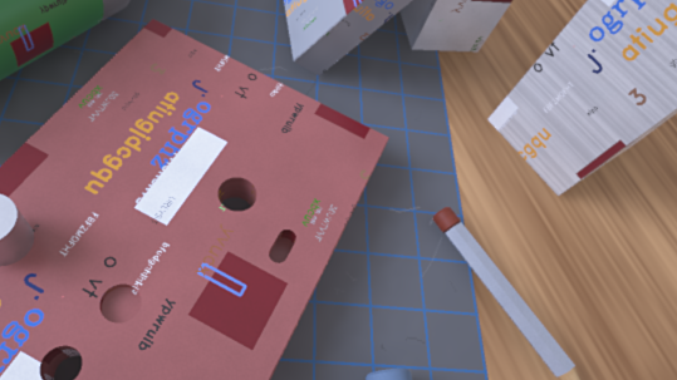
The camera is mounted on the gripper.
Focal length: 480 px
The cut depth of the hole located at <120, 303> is 0.3cm.
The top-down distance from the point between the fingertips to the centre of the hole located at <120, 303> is 6.3cm.
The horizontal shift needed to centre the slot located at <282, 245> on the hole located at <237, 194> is 2.7cm.
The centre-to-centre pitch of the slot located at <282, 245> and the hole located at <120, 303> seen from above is 5.9cm.
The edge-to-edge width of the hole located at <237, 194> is 1.5cm.
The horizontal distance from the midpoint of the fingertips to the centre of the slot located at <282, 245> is 5.9cm.
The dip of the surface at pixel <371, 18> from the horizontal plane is 90°.
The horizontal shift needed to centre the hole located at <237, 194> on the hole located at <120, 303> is 5.8cm.
